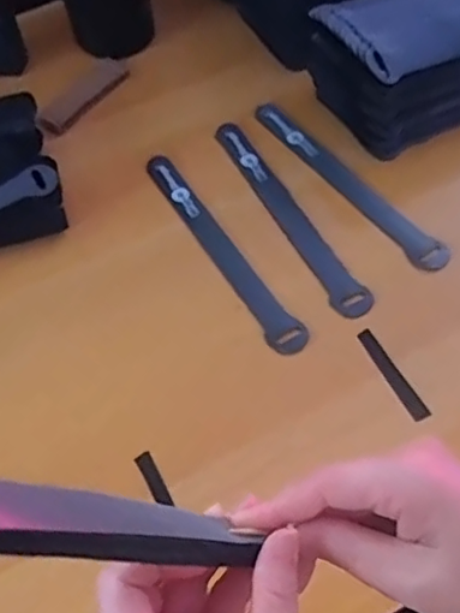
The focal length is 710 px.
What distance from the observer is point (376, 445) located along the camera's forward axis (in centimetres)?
44.0

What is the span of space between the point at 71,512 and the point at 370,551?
0.388 ft

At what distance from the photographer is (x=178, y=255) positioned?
0.521 m

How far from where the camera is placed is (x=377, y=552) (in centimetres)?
26.9

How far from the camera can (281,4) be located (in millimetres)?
586

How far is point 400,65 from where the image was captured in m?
0.512

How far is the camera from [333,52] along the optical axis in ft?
1.776

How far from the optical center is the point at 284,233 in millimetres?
518

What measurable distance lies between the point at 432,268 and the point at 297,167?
0.134 m

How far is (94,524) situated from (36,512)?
0.86 inches

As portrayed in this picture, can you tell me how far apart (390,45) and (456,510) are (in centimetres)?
35.8

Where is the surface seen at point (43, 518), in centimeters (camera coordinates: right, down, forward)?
(-5.7, 6.6, 21.6)

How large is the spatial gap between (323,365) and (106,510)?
0.247 metres

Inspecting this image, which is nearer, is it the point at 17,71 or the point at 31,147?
the point at 31,147

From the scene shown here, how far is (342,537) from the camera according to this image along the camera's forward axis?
274 millimetres

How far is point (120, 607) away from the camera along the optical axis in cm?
24.9

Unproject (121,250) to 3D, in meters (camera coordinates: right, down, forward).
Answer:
(-0.079, -0.038, 0.533)

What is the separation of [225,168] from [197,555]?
368 millimetres

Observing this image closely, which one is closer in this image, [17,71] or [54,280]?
[54,280]

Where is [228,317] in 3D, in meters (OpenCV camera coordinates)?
(-0.001, 0.010, 0.487)
